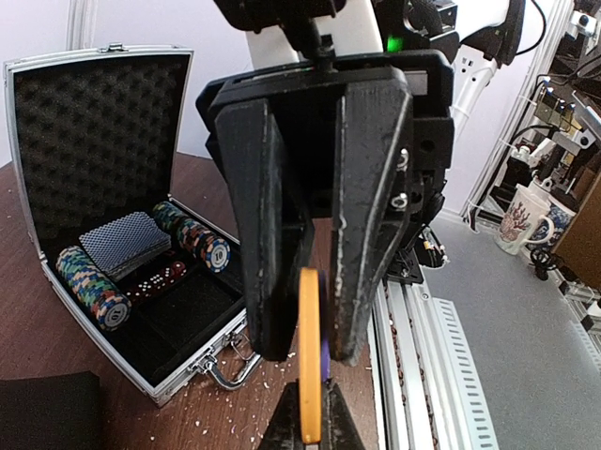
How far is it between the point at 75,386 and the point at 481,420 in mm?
408

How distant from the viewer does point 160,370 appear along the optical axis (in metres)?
0.218

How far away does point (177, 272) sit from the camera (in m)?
0.332

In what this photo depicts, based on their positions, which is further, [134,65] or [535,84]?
[535,84]

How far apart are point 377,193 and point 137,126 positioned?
0.336 m

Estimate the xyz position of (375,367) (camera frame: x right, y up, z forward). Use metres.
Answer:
(0.072, -0.147, 0.322)

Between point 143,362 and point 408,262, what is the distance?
1.289 ft

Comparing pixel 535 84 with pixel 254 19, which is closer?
pixel 254 19

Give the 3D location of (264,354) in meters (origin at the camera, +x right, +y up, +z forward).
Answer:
(-0.012, -0.032, 0.080)

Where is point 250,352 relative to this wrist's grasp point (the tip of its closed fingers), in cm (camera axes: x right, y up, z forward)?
(-6.0, -6.7, 20.4)

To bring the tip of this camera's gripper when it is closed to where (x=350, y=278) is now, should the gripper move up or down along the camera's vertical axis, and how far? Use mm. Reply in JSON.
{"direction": "up", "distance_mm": 41}

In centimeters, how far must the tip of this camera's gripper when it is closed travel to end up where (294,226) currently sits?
6.4

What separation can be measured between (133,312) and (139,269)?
6.3 cm

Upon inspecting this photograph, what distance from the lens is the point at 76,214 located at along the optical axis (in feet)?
0.976

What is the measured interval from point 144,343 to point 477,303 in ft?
1.562

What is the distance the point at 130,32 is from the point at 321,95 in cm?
69.9

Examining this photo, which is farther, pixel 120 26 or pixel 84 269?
pixel 120 26

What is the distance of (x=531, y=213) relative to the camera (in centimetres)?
58.1

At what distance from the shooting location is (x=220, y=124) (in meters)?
0.098

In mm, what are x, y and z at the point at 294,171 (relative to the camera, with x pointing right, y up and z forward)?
(-6, 25, 122)

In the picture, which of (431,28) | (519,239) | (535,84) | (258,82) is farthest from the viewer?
(519,239)

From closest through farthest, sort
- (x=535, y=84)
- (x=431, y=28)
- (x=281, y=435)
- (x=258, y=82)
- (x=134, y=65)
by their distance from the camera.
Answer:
(x=281, y=435), (x=258, y=82), (x=431, y=28), (x=134, y=65), (x=535, y=84)

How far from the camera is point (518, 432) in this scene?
0.269m

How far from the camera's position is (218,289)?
347 millimetres

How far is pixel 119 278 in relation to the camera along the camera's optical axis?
294 mm

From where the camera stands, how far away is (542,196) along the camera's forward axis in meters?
0.593

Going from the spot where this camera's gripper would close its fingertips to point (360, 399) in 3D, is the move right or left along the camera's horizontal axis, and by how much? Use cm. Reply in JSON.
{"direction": "right", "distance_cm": 5.0}
